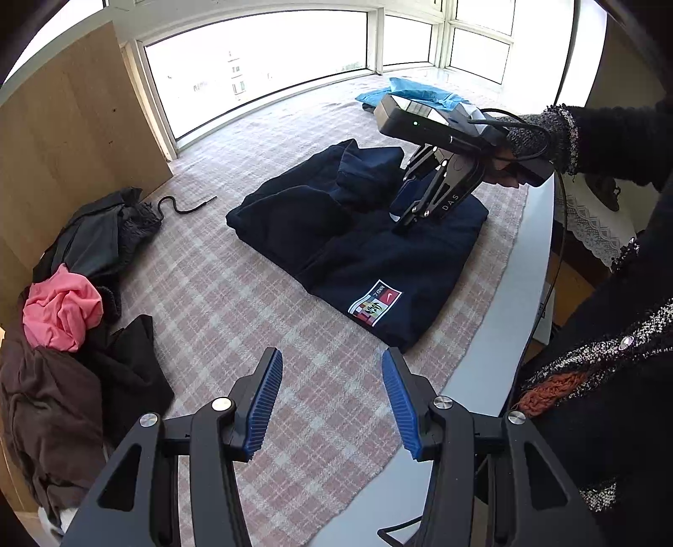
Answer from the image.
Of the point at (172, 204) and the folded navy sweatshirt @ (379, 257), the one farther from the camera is the point at (172, 204).
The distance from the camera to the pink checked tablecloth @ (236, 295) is 27.5 centimetres.
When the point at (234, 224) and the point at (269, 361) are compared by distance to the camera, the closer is the point at (269, 361).
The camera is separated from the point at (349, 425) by 20.0 centimetres.
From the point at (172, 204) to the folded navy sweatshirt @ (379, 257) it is 36.4 centimetres.
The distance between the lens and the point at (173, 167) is 44.1 centimetres.
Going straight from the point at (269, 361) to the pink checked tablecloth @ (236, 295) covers 18.9 centimetres.
